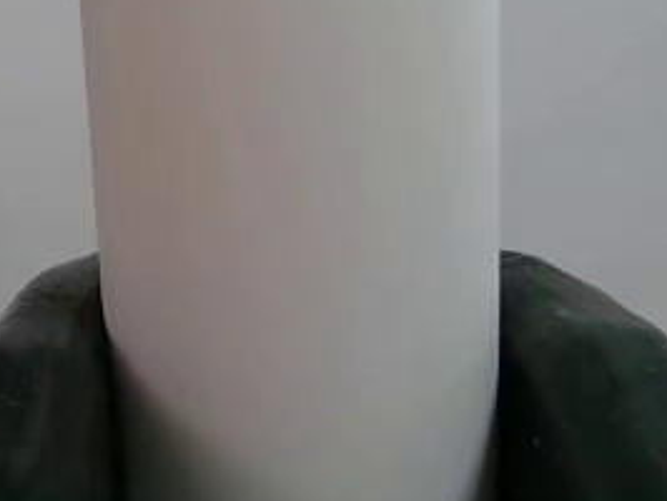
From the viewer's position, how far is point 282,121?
0.216 feet

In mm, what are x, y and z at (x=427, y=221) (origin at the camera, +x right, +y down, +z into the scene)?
(6, -2, 69)

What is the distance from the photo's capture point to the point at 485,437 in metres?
0.075

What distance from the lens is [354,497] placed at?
2.75 inches

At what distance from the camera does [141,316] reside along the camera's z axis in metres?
0.071

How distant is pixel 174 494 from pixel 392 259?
2.3 cm

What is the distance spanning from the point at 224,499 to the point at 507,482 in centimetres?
2.1

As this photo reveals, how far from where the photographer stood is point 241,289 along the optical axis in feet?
0.221

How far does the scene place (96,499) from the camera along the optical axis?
0.066 metres

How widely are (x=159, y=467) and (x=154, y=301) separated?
0.041ft

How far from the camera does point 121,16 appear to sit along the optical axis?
0.069 metres

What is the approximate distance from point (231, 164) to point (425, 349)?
18 millimetres

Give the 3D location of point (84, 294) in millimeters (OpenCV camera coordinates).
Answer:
(-20, 4, 79)

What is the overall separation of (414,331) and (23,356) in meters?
0.027

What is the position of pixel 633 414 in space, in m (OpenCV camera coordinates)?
(0.018, 0.010, 0.065)

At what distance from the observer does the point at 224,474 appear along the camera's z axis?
0.070 m

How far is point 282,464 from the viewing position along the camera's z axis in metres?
0.069
